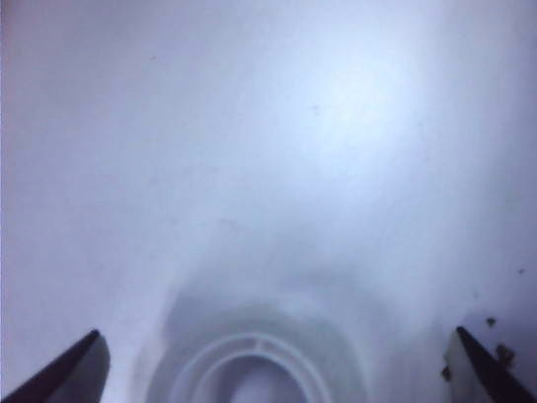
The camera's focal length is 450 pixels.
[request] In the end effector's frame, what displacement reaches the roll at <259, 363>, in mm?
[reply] left: 6 millimeters, down: 13 millimeters and forward: 3 millimeters
